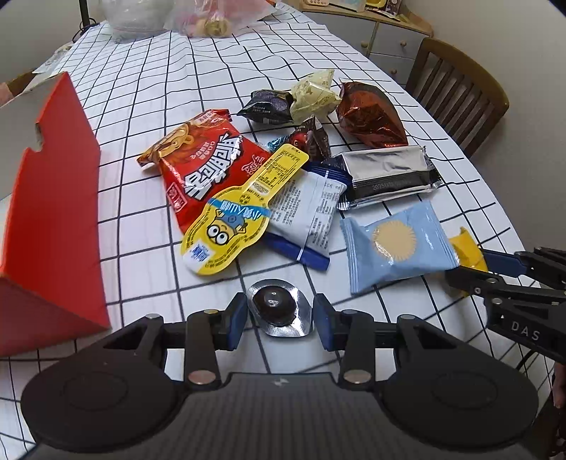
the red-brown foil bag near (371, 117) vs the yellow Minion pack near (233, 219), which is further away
the red-brown foil bag
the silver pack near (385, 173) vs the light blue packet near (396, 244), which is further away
the silver pack
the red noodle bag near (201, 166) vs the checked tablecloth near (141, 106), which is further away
the checked tablecloth
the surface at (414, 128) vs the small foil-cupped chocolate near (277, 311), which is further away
the surface at (414, 128)
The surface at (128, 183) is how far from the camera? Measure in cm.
21.8 cm
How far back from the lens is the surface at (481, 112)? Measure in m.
0.629 m
